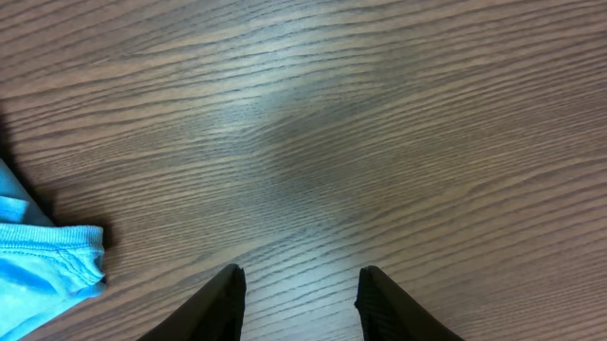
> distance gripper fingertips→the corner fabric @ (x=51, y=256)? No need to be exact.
24 centimetres
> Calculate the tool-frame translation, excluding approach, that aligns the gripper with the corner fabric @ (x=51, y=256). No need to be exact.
19 centimetres left / 9 centimetres down
